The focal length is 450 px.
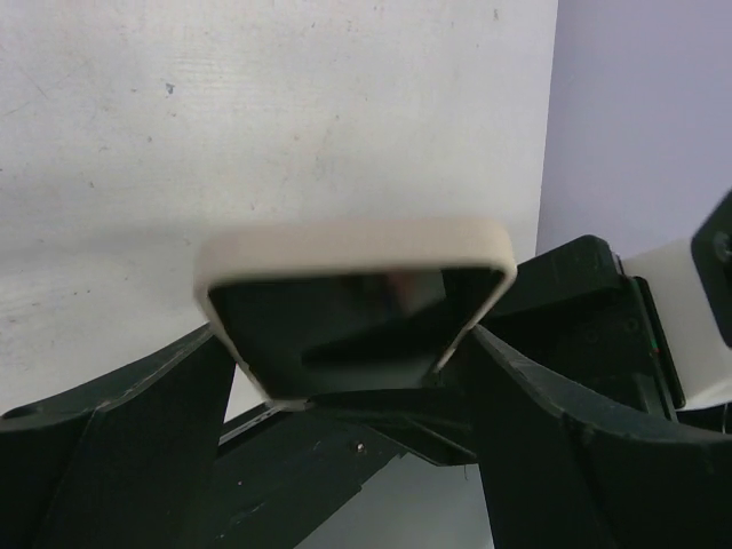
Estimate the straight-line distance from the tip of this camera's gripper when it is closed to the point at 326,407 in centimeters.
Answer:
3.9

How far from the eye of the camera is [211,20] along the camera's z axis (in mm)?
257

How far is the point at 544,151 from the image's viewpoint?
0.705 m

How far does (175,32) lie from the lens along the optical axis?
0.244 m

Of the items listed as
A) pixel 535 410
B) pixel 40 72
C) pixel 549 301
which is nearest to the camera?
pixel 535 410

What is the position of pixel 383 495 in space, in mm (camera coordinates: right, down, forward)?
(23, 242, 502)

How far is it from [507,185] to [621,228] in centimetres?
22.2

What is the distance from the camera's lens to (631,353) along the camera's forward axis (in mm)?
159

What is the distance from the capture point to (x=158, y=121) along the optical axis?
0.246 metres

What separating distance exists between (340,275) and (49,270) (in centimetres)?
19.7

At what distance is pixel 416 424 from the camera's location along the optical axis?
7.09 inches

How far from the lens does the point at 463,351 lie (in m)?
0.143

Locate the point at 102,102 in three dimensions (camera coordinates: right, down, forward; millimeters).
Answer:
(-131, -89, 224)

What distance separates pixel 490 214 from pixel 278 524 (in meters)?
0.420

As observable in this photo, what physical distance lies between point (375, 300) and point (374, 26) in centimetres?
32.3

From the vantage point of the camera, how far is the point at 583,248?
165mm

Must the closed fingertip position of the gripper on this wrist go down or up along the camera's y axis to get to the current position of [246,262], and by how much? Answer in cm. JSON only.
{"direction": "up", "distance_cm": 2.0}

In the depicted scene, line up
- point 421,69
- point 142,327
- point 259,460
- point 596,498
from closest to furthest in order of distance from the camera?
point 596,498 → point 142,327 → point 259,460 → point 421,69

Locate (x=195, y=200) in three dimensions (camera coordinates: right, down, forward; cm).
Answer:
(-10.2, -4.8, 27.1)

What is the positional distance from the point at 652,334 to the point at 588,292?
2.8 cm

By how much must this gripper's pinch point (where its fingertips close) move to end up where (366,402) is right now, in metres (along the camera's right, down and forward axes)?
(0.006, 0.029, 0.020)

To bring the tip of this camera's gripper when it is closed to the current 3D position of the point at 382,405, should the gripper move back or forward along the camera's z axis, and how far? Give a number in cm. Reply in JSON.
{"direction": "forward", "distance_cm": 1.9}

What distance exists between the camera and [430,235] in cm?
9.5

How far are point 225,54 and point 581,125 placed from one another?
1.889 feet

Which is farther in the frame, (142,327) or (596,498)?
(142,327)

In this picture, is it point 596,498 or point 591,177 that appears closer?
point 596,498
